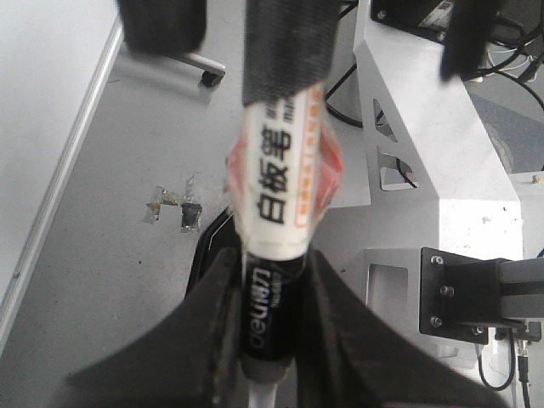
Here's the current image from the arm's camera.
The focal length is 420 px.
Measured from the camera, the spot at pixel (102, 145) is 1010 mm away.
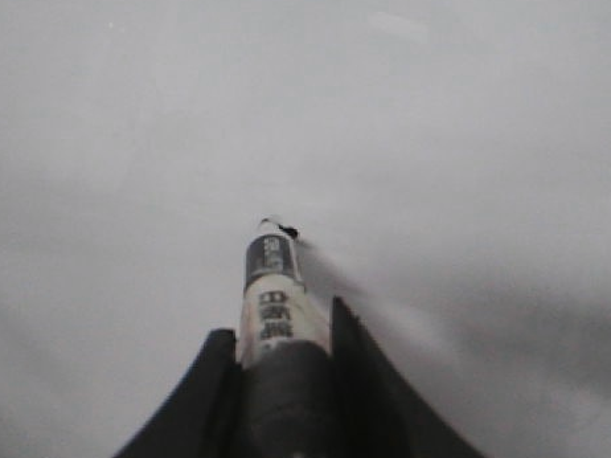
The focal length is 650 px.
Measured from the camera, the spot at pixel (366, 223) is 183 mm away.
